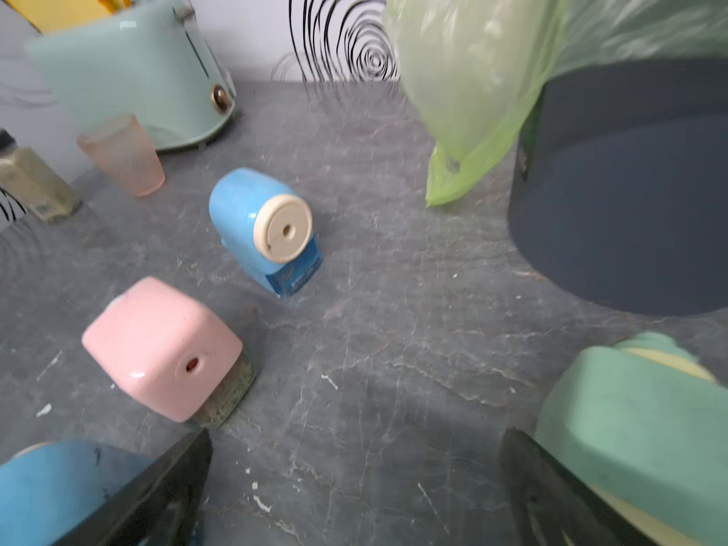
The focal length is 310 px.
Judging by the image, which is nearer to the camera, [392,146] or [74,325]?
[74,325]

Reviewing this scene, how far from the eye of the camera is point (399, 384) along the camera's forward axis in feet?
0.661

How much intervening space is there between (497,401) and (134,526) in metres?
0.179

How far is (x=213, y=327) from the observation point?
0.567ft

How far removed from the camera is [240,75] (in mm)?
672

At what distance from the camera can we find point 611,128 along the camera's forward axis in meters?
0.137

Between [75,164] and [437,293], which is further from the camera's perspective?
[75,164]

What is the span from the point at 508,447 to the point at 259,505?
5.86 inches

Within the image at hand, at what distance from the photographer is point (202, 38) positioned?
16.99 inches

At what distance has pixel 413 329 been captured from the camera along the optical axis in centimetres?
22.4

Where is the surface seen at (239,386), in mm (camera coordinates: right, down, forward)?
(-85, 71, 204)

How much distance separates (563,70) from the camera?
0.372 feet

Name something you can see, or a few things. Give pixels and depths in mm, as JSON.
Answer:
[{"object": "pink sharpener", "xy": [159, 345], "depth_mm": 156}]

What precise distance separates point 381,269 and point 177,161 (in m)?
0.398

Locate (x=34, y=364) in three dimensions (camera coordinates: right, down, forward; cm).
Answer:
(-29.7, 7.7, 26.6)

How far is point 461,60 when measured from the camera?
5.46 inches

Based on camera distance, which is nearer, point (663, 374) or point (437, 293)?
point (663, 374)

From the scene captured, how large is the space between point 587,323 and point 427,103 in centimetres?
16.7
